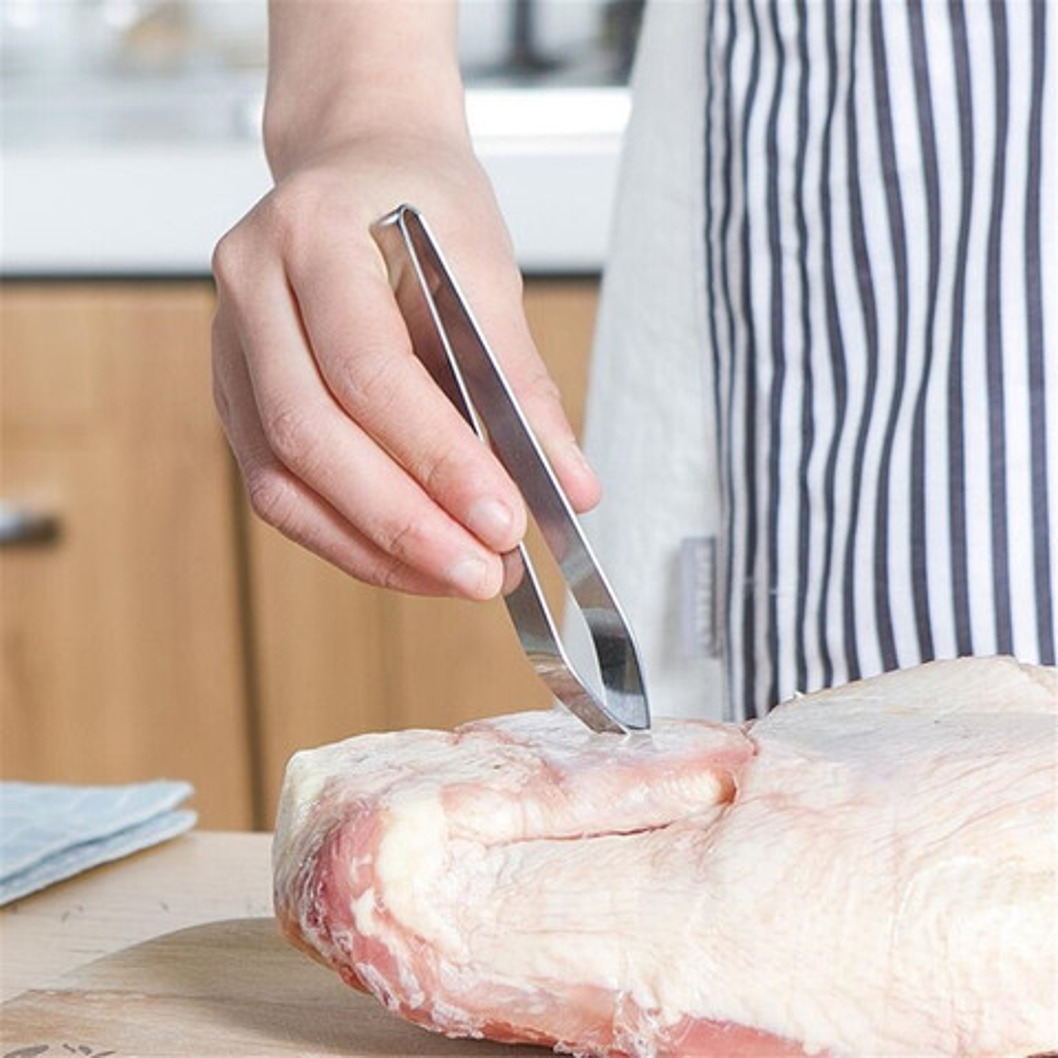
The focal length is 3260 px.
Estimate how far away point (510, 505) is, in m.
0.74
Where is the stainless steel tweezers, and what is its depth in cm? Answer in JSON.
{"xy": [532, 479], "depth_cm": 75.1}
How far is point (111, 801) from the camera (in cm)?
91.8
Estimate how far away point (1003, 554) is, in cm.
89.2
